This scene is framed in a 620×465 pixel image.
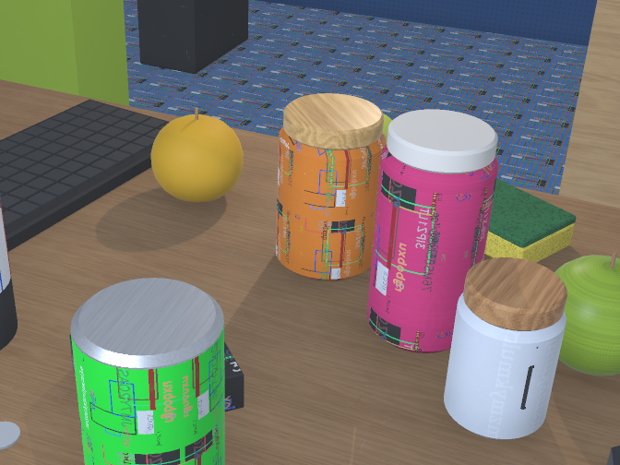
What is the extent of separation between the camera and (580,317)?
1.874ft

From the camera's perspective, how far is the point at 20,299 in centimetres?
65.8

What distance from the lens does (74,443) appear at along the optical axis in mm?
536

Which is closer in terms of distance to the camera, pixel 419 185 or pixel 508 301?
pixel 508 301

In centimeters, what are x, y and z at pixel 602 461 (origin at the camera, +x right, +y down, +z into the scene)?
(17.1, 13.4, 53.9)

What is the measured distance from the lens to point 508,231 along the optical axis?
715mm

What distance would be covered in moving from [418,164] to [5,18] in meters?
1.287

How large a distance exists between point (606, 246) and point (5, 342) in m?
0.468

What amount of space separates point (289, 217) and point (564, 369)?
0.218 m

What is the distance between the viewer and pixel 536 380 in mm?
525

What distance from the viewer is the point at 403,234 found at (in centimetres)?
57.7

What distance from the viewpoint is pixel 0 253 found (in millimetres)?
585

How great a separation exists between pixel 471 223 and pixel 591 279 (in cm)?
8.4

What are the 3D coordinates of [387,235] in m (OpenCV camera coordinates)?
(0.049, 0.002, 0.588)

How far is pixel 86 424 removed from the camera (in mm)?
465

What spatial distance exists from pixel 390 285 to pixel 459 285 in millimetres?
44

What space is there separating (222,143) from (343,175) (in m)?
0.150

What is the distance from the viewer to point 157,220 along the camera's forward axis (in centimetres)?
76.3

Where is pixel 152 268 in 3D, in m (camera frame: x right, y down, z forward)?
(-0.117, 0.027, 0.699)
